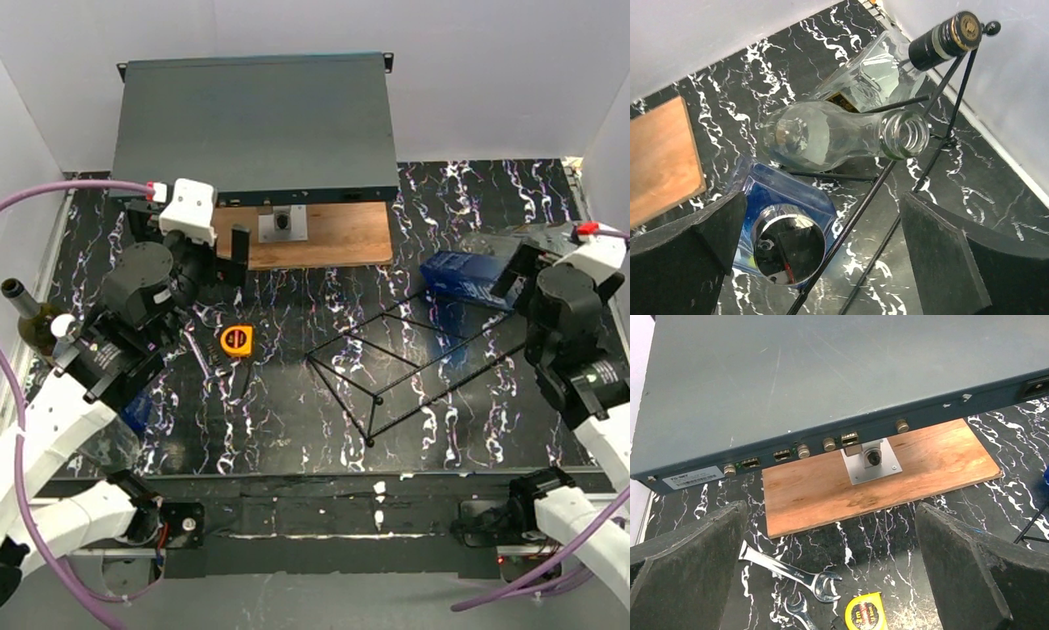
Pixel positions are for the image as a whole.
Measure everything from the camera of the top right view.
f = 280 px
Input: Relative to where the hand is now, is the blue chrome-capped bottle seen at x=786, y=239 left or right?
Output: Left.
